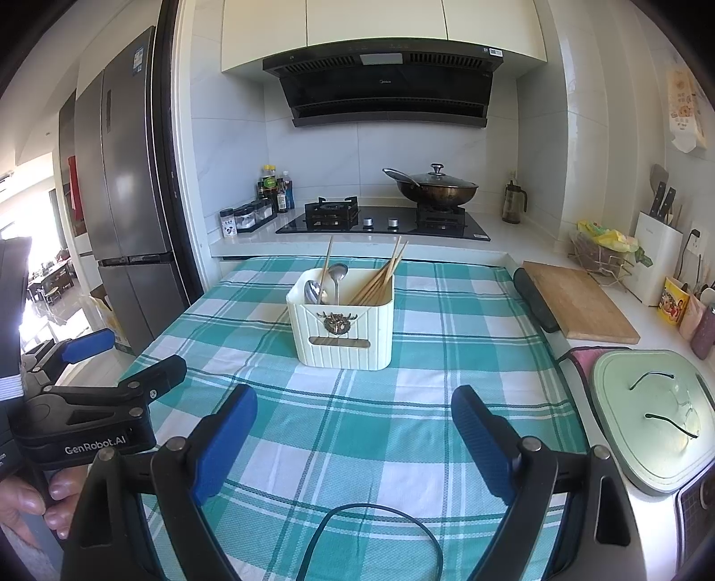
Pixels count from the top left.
**Question:** Say the depth of the spot at <313, 250>.
A) 850 mm
B) 1552 mm
C) 2833 mm
D) 466 mm
**Answer:** A

**Question:** Depth reading at the spot at <453, 235>?
A) 444 mm
B) 839 mm
C) 235 mm
**Answer:** B

**Question:** Depth ordering question: the spot at <222, 284> in front of the spot at <312, 476> relative to the camera?
A) Yes
B) No
**Answer:** B

**Question:** Need depth of the spot at <422, 539> from the camera.
A) 826 mm
B) 417 mm
C) 211 mm
D) 1637 mm
**Answer:** C

**Question:** camera to the spot at <212, 120> distance pls
A) 769 mm
B) 1141 mm
C) 350 mm
D) 518 mm
**Answer:** A

**Question:** What distance separates the spot at <162, 200> from the camera?
A) 429 mm
B) 771 mm
**Answer:** B

